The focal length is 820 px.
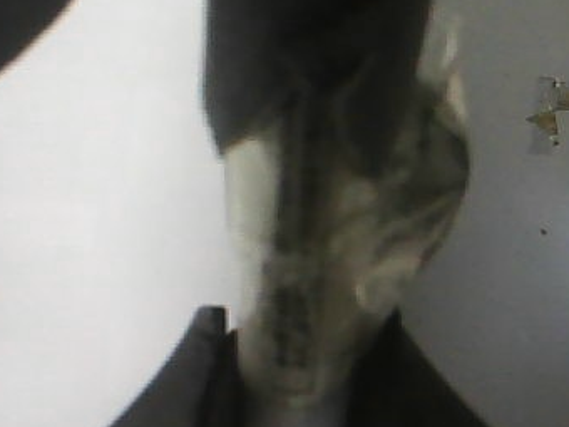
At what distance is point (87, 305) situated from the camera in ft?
1.058

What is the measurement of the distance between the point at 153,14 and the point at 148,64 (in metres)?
0.022

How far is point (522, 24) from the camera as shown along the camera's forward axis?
3.552 ft

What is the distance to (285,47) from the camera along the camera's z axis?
0.066 m

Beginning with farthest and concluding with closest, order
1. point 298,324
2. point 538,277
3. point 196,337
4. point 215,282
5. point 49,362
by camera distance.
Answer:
point 538,277 > point 215,282 > point 49,362 > point 196,337 > point 298,324

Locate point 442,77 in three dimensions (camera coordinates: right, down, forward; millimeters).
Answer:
(17, -15, 87)

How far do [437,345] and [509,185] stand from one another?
0.753 ft

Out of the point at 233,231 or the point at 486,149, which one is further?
the point at 486,149

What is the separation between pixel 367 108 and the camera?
0.231ft

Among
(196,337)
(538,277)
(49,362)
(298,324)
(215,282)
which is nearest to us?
(298,324)

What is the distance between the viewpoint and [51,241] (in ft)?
1.028

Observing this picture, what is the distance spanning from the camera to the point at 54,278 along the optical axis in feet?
1.032

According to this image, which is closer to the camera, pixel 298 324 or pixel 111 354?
pixel 298 324

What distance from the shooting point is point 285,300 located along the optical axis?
8.5cm

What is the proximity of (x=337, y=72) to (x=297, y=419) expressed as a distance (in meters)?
0.048

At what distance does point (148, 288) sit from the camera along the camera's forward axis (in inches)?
13.32

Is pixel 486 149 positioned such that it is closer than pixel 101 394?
No

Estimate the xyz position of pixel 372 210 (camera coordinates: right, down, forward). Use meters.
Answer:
(0.009, 0.000, 0.081)

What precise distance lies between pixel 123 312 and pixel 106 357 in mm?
18

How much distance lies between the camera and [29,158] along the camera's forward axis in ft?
1.011

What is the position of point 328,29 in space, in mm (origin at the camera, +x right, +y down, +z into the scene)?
(4, -15, 65)

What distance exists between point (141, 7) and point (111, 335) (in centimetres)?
13.4

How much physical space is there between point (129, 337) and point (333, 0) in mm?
286
